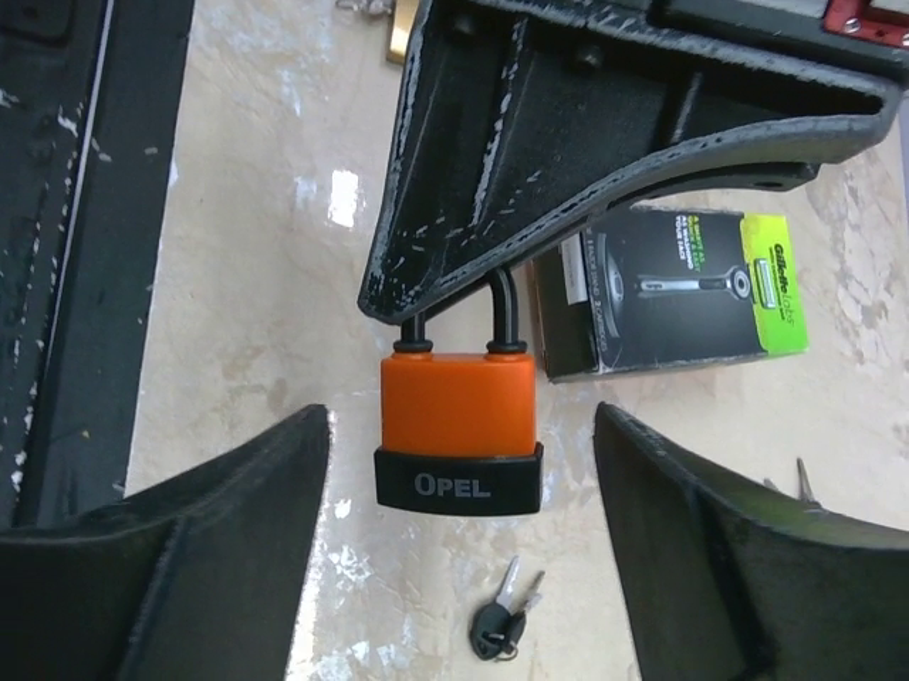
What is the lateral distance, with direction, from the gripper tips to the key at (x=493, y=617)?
right: 1.8 centimetres
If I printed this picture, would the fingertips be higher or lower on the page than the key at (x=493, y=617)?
higher
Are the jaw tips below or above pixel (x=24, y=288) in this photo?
below
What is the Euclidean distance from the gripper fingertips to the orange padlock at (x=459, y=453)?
1.1 centimetres
